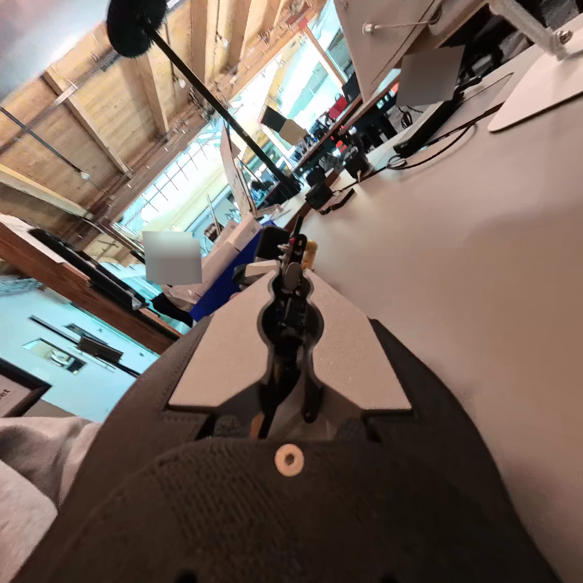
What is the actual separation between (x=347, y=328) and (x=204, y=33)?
613.9 centimetres

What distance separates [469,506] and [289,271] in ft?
0.396

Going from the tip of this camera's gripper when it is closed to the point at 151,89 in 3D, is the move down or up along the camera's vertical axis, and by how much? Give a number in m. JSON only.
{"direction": "up", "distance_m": 3.414}

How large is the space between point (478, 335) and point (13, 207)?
5824 millimetres

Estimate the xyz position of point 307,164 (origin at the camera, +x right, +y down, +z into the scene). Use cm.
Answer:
(18.9, -151.0, 289.9)

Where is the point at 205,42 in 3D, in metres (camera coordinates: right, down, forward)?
(-1.499, -4.332, 4.258)

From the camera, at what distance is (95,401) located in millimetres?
3691

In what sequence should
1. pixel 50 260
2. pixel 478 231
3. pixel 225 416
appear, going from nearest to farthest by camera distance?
1. pixel 225 416
2. pixel 478 231
3. pixel 50 260

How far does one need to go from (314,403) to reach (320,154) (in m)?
2.846

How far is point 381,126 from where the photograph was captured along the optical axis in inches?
84.77

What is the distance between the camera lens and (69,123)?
348.8 cm

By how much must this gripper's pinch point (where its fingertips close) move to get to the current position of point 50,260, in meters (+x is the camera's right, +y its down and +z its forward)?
(-1.477, -0.173, 1.347)

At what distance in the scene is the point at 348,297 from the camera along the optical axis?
11.57 inches

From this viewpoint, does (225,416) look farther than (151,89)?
No

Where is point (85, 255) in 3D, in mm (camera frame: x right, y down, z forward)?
(-729, -128, 865)

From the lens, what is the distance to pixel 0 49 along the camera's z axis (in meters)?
1.519

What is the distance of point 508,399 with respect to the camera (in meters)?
0.121

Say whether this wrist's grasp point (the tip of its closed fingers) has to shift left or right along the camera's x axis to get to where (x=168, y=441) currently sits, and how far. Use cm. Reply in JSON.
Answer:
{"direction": "left", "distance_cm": 2.8}

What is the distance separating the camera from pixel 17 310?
13.647 ft

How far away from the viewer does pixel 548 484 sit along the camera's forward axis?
0.095 meters

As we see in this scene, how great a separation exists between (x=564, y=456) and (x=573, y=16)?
11.288 feet

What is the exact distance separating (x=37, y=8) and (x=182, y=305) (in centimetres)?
216.1

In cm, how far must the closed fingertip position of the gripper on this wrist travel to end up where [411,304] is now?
12.1

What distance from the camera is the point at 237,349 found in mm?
80

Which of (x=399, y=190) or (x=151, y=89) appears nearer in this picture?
(x=399, y=190)

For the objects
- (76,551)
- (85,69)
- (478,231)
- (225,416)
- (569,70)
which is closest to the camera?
(76,551)

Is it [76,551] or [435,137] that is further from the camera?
[435,137]
